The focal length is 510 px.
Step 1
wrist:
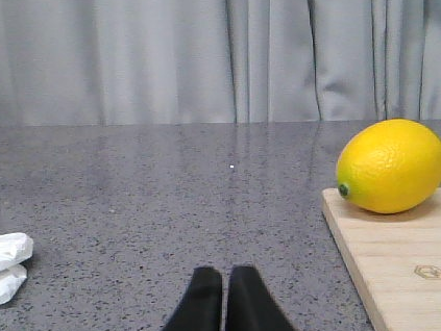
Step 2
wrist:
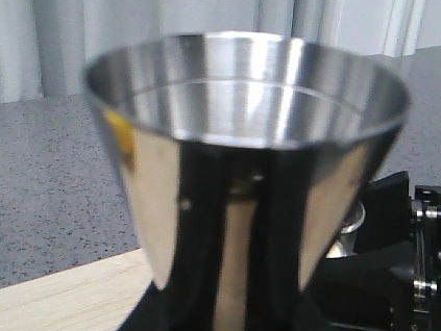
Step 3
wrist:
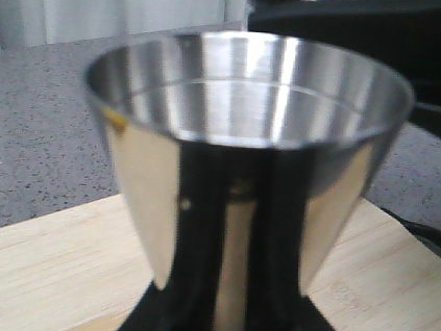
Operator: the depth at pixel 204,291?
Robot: 73mm
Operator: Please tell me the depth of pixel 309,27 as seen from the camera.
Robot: 144mm
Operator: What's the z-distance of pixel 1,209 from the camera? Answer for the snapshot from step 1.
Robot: 453mm
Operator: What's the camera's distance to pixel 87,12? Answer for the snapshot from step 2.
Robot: 557mm
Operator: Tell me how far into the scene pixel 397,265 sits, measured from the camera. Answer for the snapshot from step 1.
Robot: 310mm
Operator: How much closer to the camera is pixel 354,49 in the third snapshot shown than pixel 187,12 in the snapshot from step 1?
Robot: 546mm
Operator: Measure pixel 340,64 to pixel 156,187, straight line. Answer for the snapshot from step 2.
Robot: 57mm
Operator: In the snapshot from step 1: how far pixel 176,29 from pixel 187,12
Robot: 28mm
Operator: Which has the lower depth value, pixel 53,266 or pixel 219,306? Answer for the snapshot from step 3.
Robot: pixel 219,306
